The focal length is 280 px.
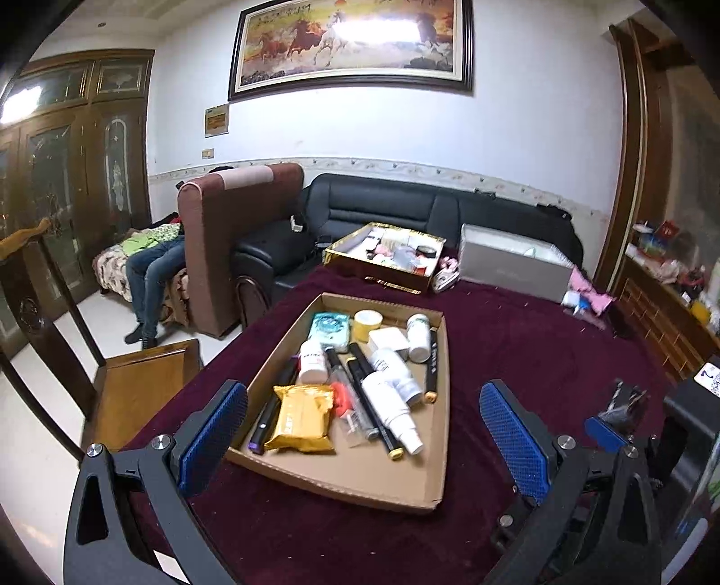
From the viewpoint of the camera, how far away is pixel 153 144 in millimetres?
2009

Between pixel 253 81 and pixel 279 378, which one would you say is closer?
pixel 279 378

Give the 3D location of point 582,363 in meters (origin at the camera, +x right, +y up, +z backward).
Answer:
(0.404, -0.107, -0.374)

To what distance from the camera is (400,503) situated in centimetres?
17.1

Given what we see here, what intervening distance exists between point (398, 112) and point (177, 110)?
219.1 centimetres

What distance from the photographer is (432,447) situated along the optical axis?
25.2cm

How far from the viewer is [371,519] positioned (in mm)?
189

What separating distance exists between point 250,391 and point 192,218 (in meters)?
1.19

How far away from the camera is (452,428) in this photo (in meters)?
0.28

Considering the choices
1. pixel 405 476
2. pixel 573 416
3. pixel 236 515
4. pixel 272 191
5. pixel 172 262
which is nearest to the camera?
pixel 236 515

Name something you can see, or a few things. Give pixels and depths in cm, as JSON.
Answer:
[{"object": "brown armchair", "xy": [234, 234], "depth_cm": 132.8}, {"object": "shallow cardboard tray", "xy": [432, 488], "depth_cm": 20.2}, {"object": "wooden chair", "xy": [135, 382], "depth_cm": 55.7}, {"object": "black sofa", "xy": [405, 207], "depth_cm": 154.4}, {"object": "grey box", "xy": [508, 265], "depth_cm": 56.3}, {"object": "teal pack", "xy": [330, 328], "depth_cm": 38.9}]

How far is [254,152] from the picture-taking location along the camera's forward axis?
1848 millimetres

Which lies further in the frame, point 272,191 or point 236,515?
point 272,191

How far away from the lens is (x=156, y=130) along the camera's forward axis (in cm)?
192.1

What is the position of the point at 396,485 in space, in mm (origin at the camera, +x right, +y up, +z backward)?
(33, -169, -219)

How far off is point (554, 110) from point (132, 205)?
12.610 feet

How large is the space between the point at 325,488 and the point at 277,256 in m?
1.27

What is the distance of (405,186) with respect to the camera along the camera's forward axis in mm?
1569
